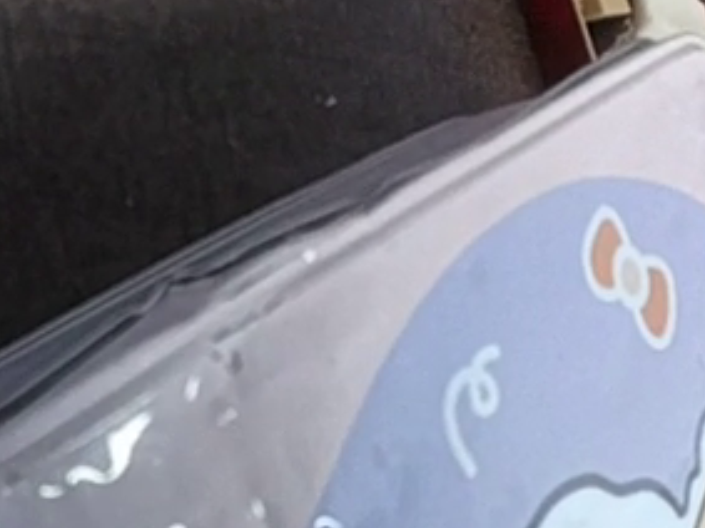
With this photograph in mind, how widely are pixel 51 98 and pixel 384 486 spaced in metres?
0.089

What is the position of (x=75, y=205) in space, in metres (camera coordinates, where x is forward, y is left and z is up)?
(0.134, 0.046, 0.010)

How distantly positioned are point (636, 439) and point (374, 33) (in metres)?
0.114

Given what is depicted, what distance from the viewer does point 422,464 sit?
89 millimetres

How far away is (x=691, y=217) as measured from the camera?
13.6cm

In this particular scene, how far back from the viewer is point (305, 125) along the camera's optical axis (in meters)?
0.172

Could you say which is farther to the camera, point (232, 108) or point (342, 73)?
point (342, 73)

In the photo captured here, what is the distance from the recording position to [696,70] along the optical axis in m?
0.145

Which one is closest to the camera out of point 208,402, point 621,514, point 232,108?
point 208,402

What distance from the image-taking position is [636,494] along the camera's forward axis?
0.379 feet

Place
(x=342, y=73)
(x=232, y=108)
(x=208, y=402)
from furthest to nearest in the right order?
1. (x=342, y=73)
2. (x=232, y=108)
3. (x=208, y=402)

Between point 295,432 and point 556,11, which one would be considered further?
point 556,11

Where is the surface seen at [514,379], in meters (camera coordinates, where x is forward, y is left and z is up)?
(0.100, -0.020, -0.014)

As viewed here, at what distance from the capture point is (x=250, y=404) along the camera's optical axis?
7.6 cm

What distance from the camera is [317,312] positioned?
0.272 feet

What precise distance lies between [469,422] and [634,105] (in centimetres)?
6.3

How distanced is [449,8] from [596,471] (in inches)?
5.51

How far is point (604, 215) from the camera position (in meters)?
0.117

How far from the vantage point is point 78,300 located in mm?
132

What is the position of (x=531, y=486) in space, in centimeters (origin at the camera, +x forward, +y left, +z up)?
(10.0, -2.3, -2.7)

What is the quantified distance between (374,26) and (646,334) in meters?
0.103

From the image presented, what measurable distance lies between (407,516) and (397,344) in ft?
0.060
